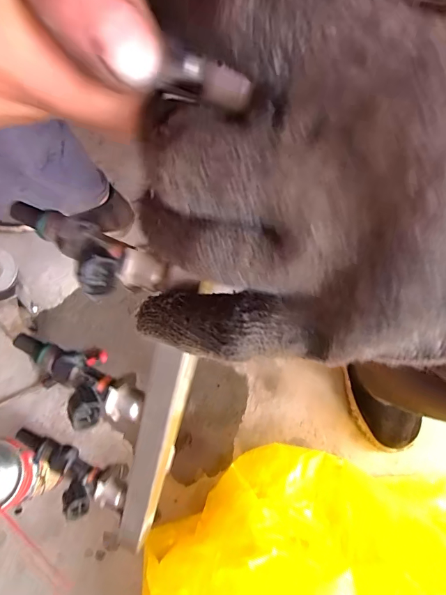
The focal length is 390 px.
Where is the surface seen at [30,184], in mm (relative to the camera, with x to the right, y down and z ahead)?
(-234, -137, 473)

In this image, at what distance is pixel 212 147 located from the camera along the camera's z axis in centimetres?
9.4

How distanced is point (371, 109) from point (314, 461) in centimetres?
44.8

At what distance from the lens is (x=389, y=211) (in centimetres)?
8.4

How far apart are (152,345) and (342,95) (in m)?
0.50

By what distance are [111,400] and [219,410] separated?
374 millimetres

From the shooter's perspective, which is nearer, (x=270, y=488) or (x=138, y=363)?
(x=270, y=488)

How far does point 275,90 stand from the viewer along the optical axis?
0.294 feet

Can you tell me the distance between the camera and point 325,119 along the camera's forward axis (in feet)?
0.28

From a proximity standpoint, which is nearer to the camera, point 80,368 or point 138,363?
point 80,368

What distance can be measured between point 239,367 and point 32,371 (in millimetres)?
285

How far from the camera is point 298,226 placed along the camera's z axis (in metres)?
0.09

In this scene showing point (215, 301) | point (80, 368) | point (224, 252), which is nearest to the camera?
point (224, 252)

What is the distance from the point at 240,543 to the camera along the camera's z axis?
0.37m

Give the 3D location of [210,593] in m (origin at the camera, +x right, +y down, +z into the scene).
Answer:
(-0.011, 0.268, 0.352)

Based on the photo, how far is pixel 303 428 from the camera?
54.5cm

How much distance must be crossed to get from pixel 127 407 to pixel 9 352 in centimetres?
42.4

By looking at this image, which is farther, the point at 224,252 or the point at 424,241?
the point at 224,252

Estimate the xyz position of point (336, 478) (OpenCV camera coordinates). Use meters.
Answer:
(0.135, 0.214, 0.462)

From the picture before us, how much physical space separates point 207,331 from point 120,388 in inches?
3.37

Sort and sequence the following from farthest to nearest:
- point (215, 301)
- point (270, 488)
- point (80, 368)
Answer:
point (270, 488) > point (80, 368) > point (215, 301)

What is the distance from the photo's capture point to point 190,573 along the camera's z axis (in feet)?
1.19

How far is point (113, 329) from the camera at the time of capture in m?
0.56
